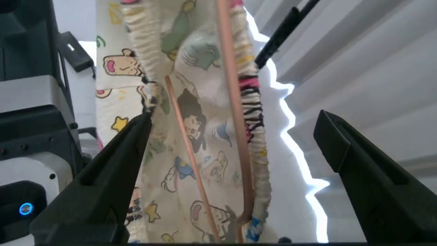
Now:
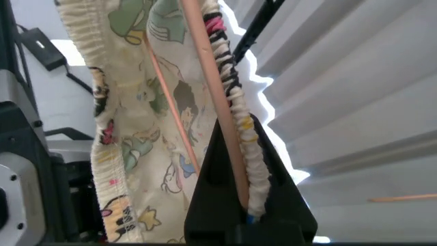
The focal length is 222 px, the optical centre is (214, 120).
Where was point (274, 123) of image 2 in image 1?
[294, 131]
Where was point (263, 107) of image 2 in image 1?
[284, 114]
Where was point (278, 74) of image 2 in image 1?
[299, 83]
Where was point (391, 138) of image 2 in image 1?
[420, 153]
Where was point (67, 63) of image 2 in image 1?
[94, 65]
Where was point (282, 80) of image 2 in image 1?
[304, 90]
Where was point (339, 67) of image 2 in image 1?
[365, 77]
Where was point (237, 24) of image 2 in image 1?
[258, 31]
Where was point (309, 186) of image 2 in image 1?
[328, 195]
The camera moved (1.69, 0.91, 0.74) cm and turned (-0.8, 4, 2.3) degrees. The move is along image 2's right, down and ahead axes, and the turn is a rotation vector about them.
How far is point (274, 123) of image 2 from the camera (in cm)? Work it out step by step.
In image 1: (294, 131)
Lens distortion: small
With the camera's turn undone = (294, 131) rotated by (0.8, -4, -2.3) degrees = (277, 125)
Parallax in x = 277 - 274 = 3 px, too small to triangulate
Estimated depth ≈ 126.2 cm
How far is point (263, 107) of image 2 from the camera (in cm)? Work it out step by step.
In image 1: (284, 114)
Lens distortion: small
With the camera's turn undone = (284, 114) rotated by (0.8, -4, -2.3) degrees = (267, 109)
Parallax in x = 267 - 263 = 4 px, too small to triangulate
Estimated depth ≈ 129.2 cm
